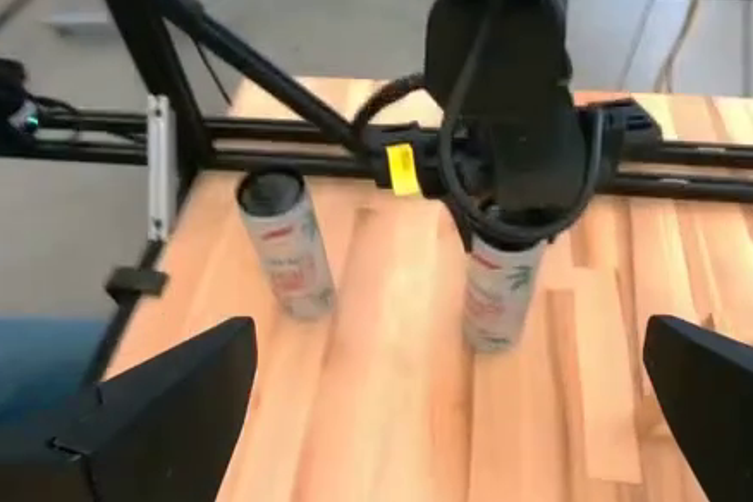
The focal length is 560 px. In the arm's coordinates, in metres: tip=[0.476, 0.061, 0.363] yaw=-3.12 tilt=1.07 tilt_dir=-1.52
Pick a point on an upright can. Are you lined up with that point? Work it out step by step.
Upright can: pixel (495, 293)
Where the gripper would land if it went straight down: below the image
Offset right in the image ≈ 0.049 m
Offset up in the image ≈ 0.192 m
Image right, in the arm's axes = (cos(yaw), sin(yaw)) = (cos(-3.12), sin(-3.12)) = (-1.000, -0.022)
Image up, in the arm's axes = (-sin(yaw), cos(yaw)) = (0.022, -1.000)
Move = offset right · image right + offset up · image up = 0.049 · (-1.000, -0.022) + 0.192 · (0.022, -1.000) = (-0.045, -0.193) m
New position = tip + move = (0.476, 0.061) + (-0.045, -0.193) = (0.431, -0.132) m
Length of the move = √((-0.045)² + (-0.193)²) = 0.198 m
Lined up (within 0.02 m)? 0.198 ≥ 0.02, so no
